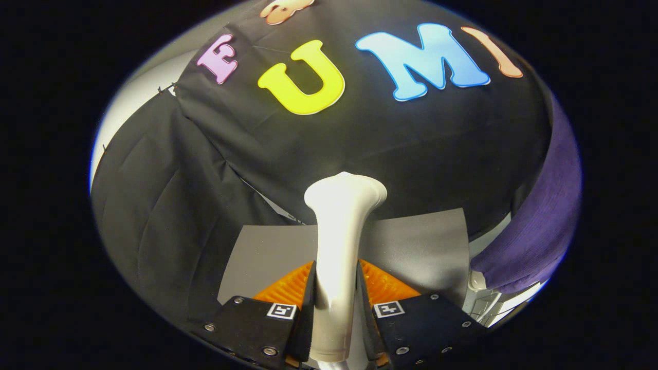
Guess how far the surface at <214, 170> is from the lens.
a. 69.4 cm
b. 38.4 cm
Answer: a. 69.4 cm
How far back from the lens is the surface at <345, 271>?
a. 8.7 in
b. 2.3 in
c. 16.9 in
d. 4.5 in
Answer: d. 4.5 in
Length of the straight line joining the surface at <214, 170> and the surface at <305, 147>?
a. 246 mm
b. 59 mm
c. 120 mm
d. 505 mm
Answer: d. 505 mm
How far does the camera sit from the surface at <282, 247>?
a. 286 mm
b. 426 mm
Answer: a. 286 mm
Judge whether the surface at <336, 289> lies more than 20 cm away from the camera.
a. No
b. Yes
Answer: a. No
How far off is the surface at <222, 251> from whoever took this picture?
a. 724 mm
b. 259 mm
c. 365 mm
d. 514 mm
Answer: a. 724 mm
